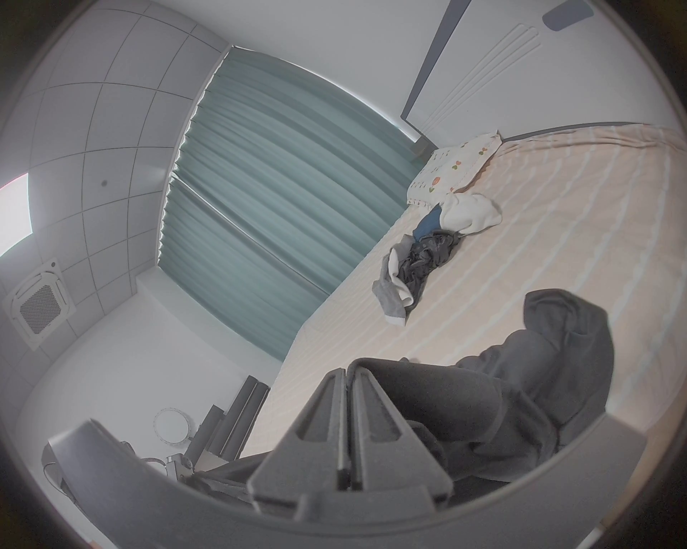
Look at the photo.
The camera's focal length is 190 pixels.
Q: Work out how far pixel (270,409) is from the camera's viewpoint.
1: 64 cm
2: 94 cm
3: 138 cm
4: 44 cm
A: 2: 94 cm
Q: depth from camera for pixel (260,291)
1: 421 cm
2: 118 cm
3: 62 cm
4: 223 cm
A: 4: 223 cm
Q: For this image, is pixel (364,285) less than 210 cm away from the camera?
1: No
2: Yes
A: 2: Yes
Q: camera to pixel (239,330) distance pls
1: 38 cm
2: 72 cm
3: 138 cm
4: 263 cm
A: 4: 263 cm
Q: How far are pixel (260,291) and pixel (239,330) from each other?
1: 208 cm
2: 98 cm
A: 2: 98 cm
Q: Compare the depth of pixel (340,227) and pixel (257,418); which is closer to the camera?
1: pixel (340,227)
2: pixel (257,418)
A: 2: pixel (257,418)
